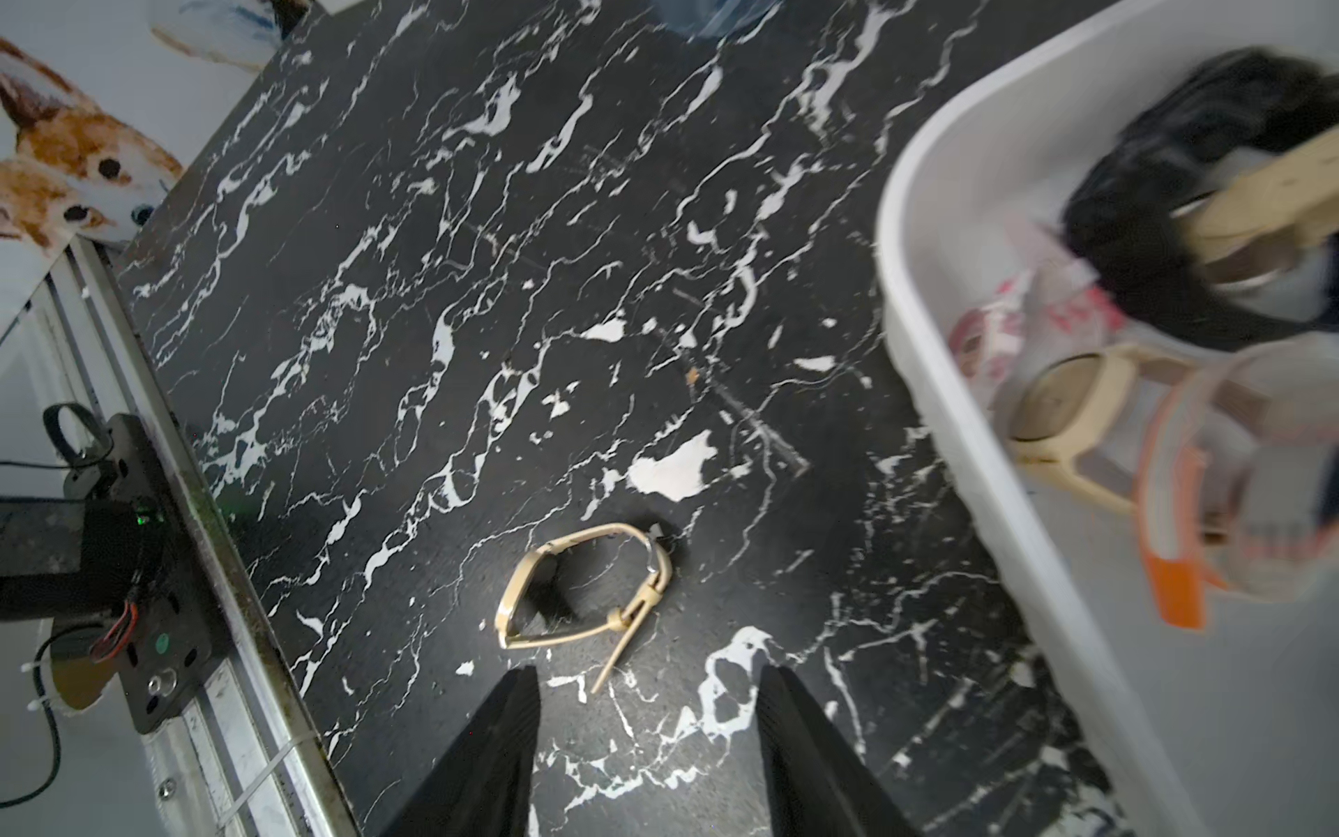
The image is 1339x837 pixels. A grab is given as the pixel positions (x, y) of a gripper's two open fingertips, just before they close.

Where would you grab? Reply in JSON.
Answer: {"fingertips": [[581, 506], [621, 718]]}

